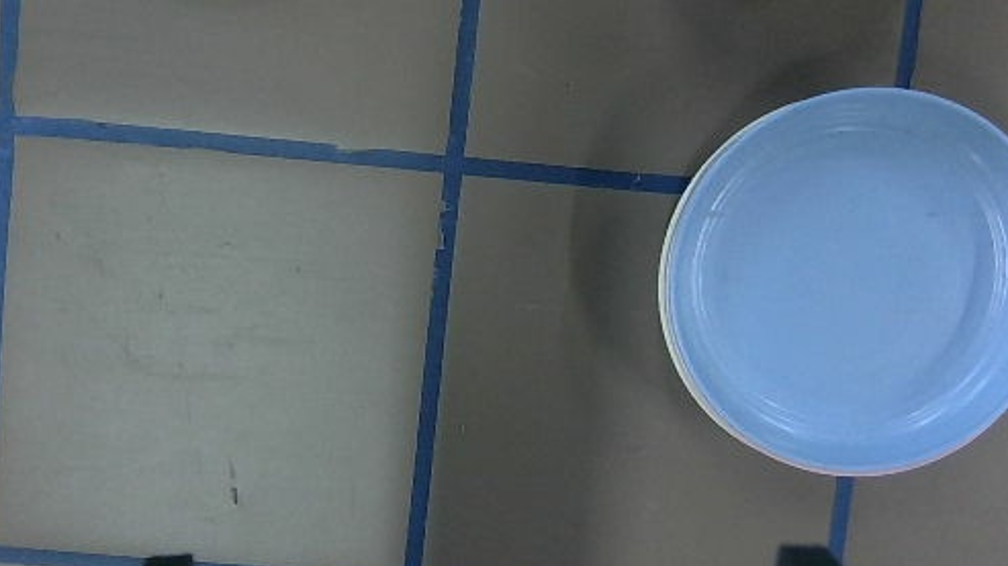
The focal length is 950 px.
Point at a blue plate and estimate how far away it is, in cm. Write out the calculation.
Location: (857, 264)
Edge pixels: (856, 90), (856, 473)
Apparent span = 473 - 90 = 383 px
Actual span ≈ 20.2 cm
Depth = focal length × actual span / apparent span = 950 × 20.2 / 383 = 50.1 cm
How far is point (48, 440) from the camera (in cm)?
52.2
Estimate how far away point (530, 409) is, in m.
0.529
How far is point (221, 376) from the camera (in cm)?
52.1
